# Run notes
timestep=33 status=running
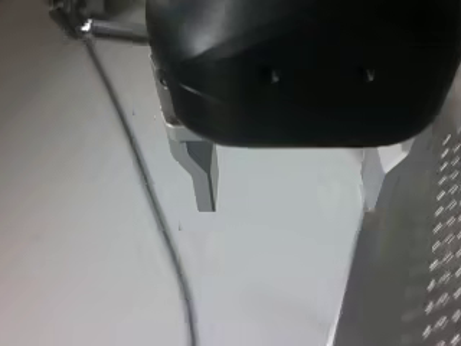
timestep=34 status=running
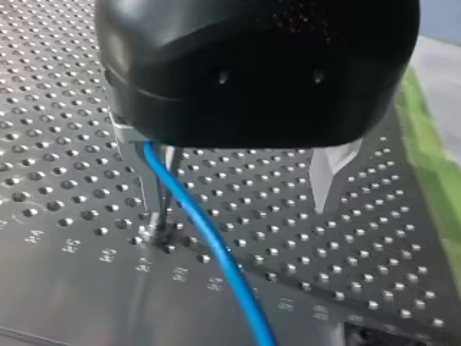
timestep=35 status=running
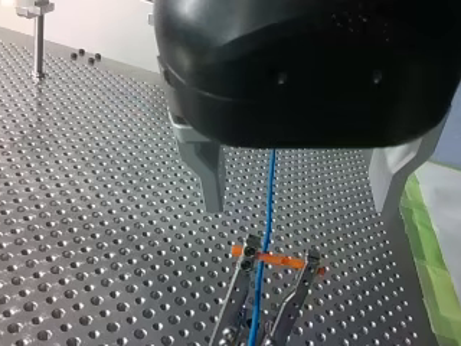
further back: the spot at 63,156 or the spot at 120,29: The spot at 120,29.
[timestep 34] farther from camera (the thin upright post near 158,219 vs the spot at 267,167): The spot at 267,167.
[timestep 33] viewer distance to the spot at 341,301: 338 mm.
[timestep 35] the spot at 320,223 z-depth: 509 mm.
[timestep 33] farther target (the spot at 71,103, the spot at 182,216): The spot at 71,103.
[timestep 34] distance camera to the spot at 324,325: 234 mm.
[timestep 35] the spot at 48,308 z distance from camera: 325 mm.
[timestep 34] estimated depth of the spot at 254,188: 308 mm.
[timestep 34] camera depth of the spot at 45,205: 244 mm.
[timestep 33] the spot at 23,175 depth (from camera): 481 mm.
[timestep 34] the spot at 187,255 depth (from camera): 244 mm.
